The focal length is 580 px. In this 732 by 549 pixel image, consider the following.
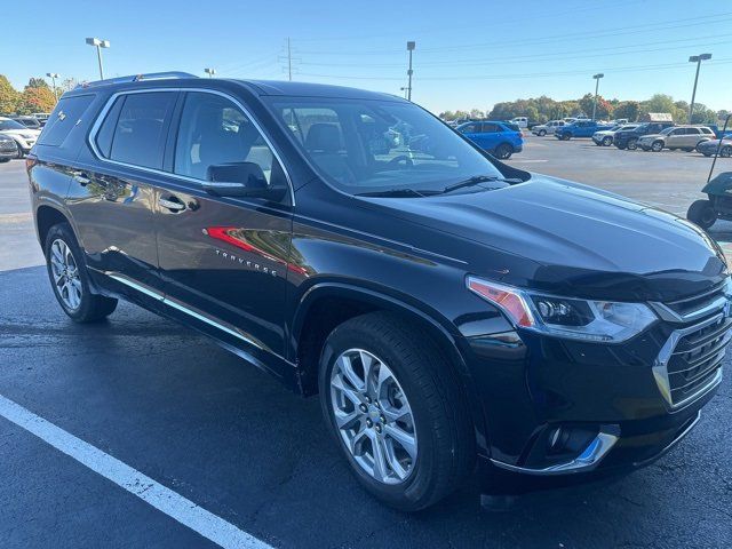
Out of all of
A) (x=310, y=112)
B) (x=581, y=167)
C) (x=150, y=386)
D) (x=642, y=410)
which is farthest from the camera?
(x=581, y=167)

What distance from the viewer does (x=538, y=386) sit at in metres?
2.09

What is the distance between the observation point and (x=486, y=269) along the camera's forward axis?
2.19 meters

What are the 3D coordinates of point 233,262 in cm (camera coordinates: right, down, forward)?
(-72, -7, 314)

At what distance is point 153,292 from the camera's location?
152 inches

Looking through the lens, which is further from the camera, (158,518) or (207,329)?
(207,329)

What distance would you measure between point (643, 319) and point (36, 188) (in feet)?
16.1

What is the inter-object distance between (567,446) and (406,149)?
2074mm

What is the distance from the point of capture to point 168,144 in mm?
3668

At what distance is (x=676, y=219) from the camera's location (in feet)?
10.2

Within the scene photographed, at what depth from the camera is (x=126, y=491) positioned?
2.81 metres

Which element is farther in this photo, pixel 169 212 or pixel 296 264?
pixel 169 212

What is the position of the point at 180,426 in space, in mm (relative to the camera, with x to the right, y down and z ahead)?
(-1102, 899, 3412)

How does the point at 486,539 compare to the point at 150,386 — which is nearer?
the point at 486,539

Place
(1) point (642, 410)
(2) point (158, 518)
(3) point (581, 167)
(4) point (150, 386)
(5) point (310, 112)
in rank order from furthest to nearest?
(3) point (581, 167)
(4) point (150, 386)
(5) point (310, 112)
(2) point (158, 518)
(1) point (642, 410)

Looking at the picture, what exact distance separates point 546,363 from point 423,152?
1.91 metres

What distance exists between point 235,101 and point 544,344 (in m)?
2.22

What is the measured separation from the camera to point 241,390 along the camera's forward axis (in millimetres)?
3869

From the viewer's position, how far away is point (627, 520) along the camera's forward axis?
2604 millimetres

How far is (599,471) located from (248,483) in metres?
1.65

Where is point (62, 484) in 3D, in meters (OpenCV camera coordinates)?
(-1.51, 1.05, 2.87)

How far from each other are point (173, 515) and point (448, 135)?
2890 mm

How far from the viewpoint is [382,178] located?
10.3 feet
